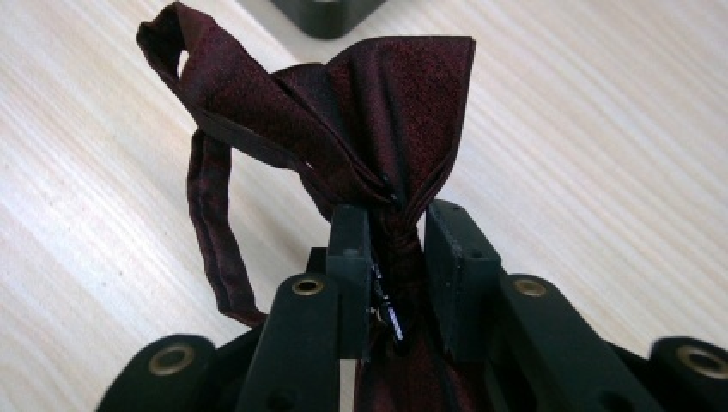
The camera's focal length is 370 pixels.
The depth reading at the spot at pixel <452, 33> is 211 millimeters.
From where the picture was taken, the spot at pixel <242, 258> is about 177 millimeters away.
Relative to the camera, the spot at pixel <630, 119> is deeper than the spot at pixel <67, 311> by 49 millimeters.
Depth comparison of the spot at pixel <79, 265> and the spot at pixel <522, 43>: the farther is the spot at pixel <522, 43>.
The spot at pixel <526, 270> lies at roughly 191 millimeters from the camera.
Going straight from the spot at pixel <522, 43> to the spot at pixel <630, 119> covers 76 millimeters.
